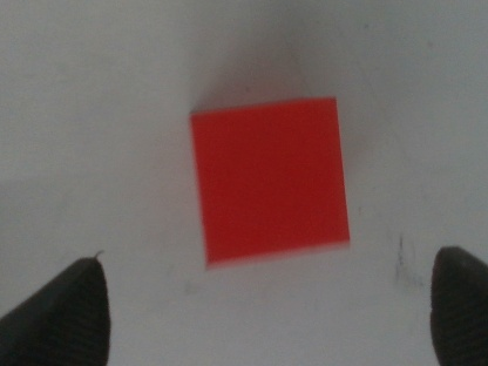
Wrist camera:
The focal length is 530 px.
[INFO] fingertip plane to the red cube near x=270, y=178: 0.063 m
